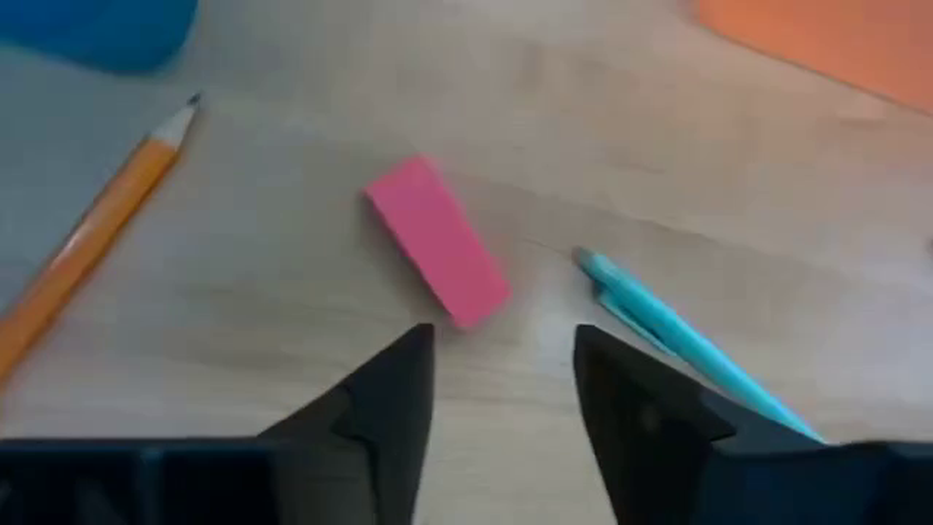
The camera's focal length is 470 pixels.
Q: In this picture, how far from the camera is the teal pen? A rough figure will do.
A: 16 centimeters
Q: Along the direction of approach, how far does the orange pencil lie ahead of the tips? A rough figure will do.
A: 1 centimeter
Q: Please state the horizontal and vertical adjustment that aligns the gripper's axis with the orange pencil. A rough figure will do.
A: left by 10 centimeters; up by 2 centimeters
Q: How much more forward travel do the fingers need to be level with the pink eraser? A rough figure will do.
A: 3 centimeters
